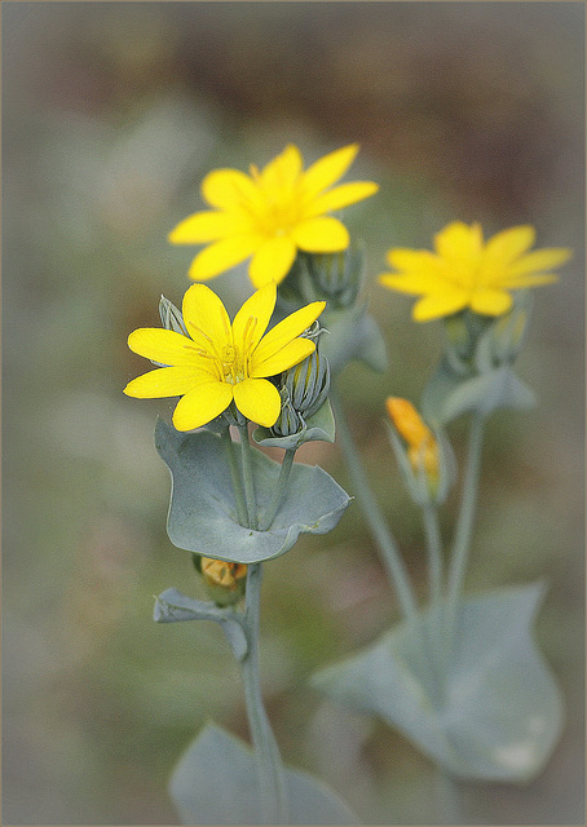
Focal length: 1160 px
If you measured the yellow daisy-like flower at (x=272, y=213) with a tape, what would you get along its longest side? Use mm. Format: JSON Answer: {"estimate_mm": 16}
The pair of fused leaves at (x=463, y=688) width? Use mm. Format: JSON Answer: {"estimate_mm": 21}
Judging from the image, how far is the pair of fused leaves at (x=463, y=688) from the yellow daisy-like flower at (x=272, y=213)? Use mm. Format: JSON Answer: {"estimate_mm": 44}
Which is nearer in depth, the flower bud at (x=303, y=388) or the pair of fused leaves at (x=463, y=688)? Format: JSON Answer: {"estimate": "flower bud"}
